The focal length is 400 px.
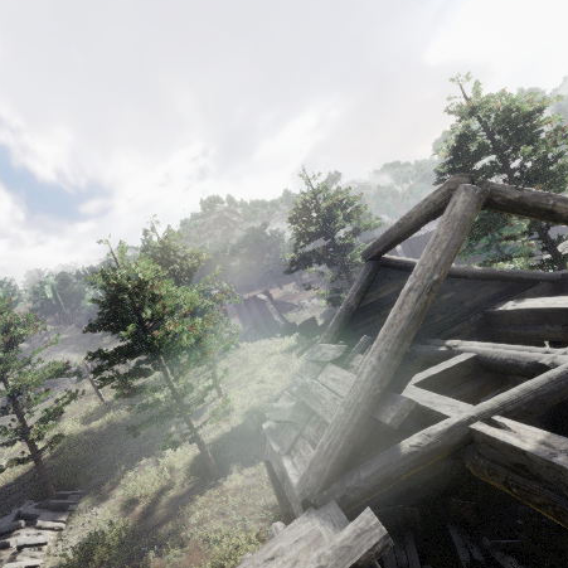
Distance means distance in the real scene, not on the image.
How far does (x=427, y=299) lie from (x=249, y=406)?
18.0 meters

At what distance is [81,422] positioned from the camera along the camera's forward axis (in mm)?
28849

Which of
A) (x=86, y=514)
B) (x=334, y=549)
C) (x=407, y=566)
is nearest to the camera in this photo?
(x=334, y=549)

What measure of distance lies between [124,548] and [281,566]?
1076 cm

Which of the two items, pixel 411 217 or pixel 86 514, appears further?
pixel 86 514

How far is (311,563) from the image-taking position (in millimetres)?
4102

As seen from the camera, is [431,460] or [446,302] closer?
[431,460]

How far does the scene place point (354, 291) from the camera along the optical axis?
35.7 ft

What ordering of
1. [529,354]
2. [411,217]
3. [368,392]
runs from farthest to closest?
[411,217], [529,354], [368,392]

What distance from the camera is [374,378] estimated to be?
5737 mm

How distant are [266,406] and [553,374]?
1644 cm

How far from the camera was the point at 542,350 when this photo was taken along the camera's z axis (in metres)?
7.21

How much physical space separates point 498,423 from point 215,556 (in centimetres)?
909

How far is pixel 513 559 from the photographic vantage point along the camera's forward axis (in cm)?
832

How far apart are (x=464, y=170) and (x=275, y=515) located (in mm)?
14881

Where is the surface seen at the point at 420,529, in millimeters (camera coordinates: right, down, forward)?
(3075, 5699, 9580)

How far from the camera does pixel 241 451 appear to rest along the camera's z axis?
16.5 m

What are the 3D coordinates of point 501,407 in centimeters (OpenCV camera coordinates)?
(298, 174, 595)

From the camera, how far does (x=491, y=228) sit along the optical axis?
17.4 metres

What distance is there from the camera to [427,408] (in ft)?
22.1

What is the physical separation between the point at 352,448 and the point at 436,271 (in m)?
2.79

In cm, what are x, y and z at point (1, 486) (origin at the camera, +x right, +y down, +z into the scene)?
(-1679, 1210, 2188)

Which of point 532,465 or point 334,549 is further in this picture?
point 532,465
